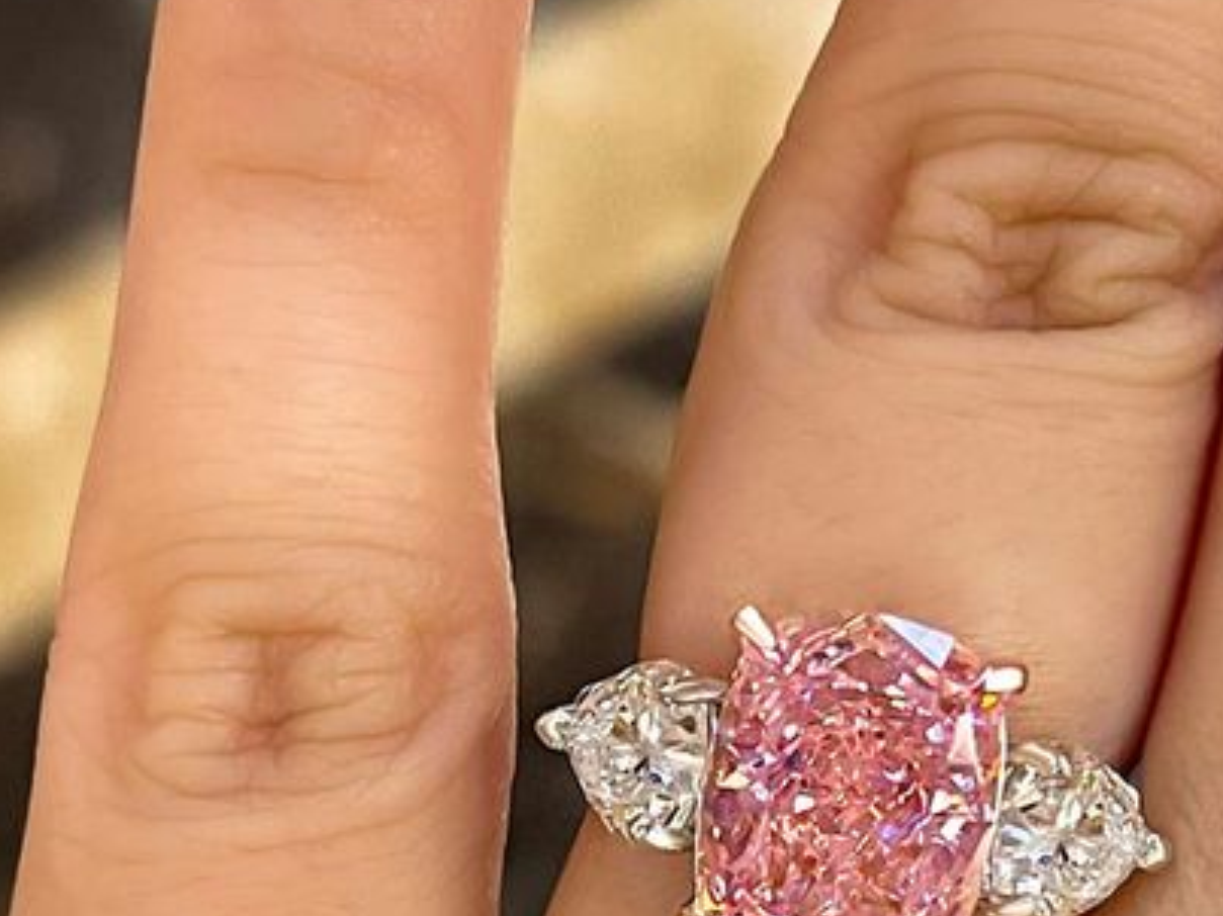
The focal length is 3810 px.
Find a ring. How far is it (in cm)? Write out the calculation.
Position in the image: (854, 805)
Opposite edges: (544, 738), (1163, 865)
Size in pixels = sqrt((1163 - 544)^2 + (865 - 738)^2) = 632 px
True size: about 2.0 cm
Depth = focal length * true size / size in pixels = 3810 * 2.0 / 632 = 12.1 cm
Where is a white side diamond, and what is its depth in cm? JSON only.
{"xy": [641, 750], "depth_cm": 12.1}
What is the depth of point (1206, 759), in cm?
12.5
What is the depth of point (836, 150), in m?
0.128
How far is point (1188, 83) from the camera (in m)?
0.124
